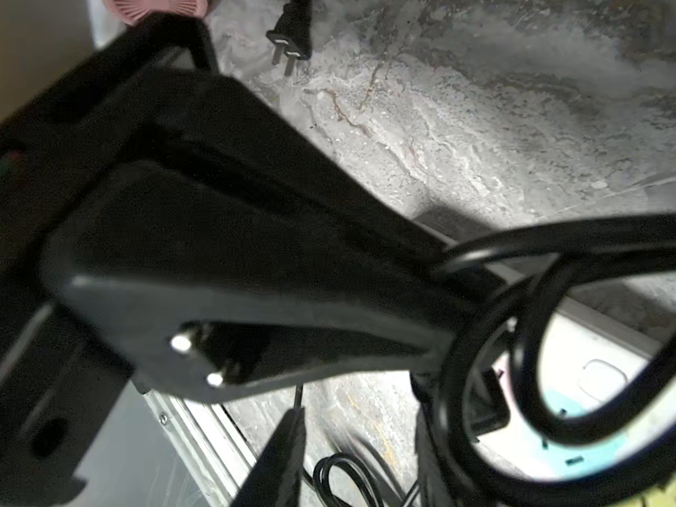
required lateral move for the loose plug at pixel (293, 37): left
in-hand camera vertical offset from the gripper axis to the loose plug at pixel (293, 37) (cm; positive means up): +9.0
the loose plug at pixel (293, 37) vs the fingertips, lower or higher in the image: higher
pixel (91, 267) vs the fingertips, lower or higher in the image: higher
